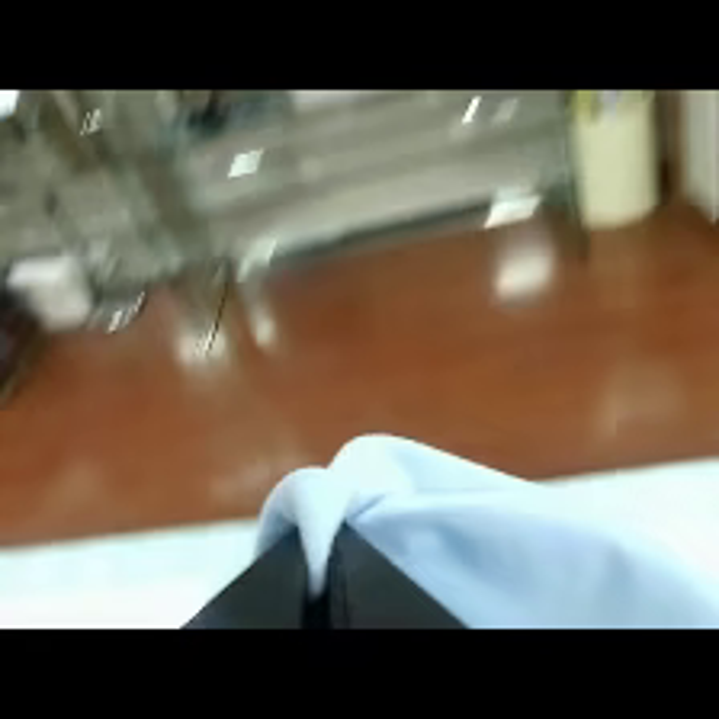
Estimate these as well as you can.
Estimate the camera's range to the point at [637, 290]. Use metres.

0.99 metres

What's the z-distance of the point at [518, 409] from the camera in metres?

0.87 metres

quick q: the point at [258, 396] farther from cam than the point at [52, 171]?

nope

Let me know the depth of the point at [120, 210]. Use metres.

1.31 metres

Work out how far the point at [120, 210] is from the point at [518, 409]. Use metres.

0.81 metres

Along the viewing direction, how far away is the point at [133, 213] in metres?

1.32 metres

